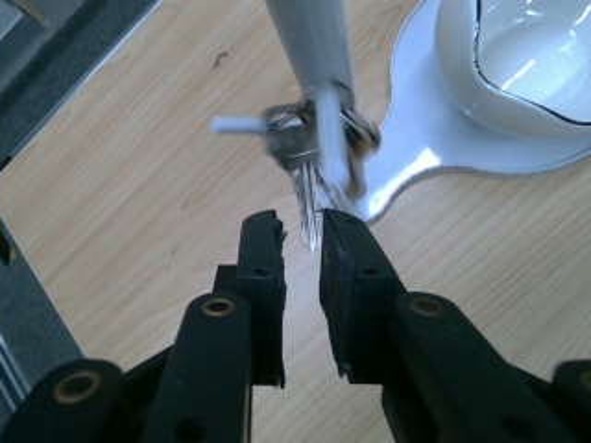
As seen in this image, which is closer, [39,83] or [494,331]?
[494,331]

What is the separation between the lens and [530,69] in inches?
11.88

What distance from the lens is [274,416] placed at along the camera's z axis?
1.024ft

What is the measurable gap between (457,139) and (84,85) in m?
0.36

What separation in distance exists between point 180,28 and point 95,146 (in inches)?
5.68

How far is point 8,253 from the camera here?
44.27 inches

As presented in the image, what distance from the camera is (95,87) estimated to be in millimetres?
395

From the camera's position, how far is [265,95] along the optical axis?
356mm

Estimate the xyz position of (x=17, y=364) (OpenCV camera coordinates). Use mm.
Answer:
(-791, 409, 1066)

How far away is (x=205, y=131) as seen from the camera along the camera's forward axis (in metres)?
0.36

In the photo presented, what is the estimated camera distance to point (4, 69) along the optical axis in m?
1.24

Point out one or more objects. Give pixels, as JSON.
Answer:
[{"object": "keys", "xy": [309, 161]}]

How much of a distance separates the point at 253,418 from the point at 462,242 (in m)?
0.21

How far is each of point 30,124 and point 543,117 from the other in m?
1.39

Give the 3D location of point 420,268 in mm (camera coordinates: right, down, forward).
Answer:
(92, 35, 308)

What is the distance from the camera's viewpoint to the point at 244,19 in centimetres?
37.2

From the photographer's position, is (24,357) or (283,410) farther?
(24,357)

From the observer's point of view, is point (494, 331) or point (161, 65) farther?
point (161, 65)
